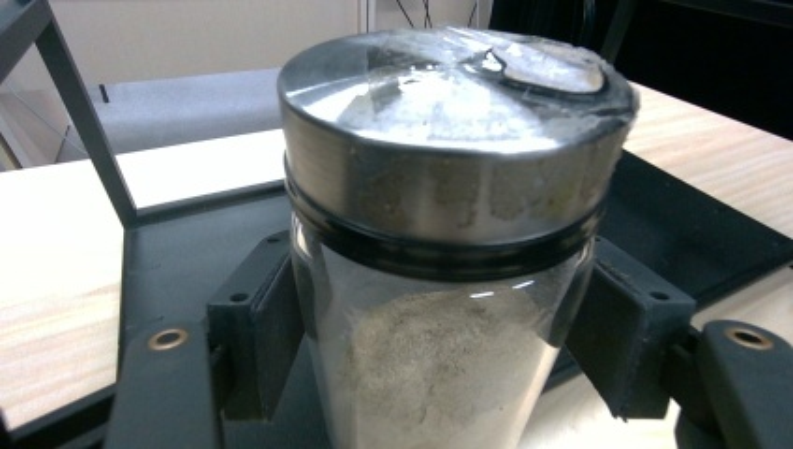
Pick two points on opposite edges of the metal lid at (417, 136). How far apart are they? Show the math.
Real span ≈ 3.9 cm
Edges: (287, 136), (625, 136)
Apparent span = 625 - 287 = 338 px
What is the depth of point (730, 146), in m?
0.41
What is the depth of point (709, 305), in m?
0.23
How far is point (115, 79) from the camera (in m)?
1.31
